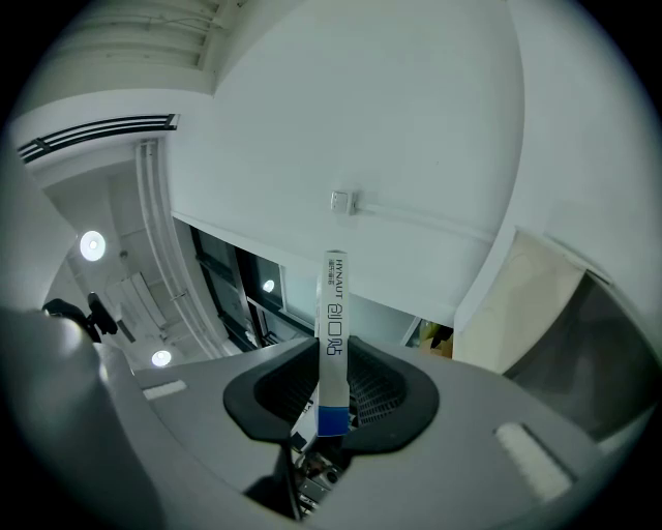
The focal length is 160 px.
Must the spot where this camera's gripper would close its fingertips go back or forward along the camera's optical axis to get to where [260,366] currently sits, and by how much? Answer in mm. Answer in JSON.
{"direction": "back", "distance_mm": 43}

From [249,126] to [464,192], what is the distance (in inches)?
39.06

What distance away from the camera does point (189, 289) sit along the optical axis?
9.322 feet

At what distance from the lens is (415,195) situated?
0.438 metres

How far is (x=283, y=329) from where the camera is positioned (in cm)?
180.3

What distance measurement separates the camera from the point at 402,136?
0.380m

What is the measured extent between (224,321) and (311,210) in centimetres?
401.8

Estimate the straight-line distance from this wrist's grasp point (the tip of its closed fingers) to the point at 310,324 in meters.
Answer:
1.521

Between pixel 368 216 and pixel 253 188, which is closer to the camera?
pixel 368 216

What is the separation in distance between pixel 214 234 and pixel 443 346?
65.56 inches

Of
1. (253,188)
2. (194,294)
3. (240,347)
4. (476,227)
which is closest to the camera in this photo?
(476,227)

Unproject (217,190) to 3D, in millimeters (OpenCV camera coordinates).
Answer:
(-848, -517, 922)

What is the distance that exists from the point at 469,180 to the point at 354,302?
0.985 metres

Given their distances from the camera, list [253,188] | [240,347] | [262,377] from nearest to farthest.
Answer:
[262,377] < [253,188] < [240,347]

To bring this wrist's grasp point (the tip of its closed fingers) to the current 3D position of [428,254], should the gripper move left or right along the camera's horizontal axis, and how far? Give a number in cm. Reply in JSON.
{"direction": "right", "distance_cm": 32.0}

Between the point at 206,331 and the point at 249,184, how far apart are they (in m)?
4.633

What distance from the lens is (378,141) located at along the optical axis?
1.376 feet

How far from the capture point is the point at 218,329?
3496 mm

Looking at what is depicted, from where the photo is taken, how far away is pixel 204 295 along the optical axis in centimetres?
302.1

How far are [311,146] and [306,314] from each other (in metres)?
1.354

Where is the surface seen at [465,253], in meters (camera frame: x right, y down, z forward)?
(0.418, -0.031, 0.421)

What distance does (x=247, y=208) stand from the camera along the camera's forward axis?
0.821 metres

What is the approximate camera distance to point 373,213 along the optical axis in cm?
52.6

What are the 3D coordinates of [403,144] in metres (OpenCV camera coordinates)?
(0.207, -0.359, 0.390)

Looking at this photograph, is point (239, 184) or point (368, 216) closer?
point (368, 216)

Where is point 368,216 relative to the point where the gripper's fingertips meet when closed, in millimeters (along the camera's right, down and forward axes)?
(125, -215, 433)
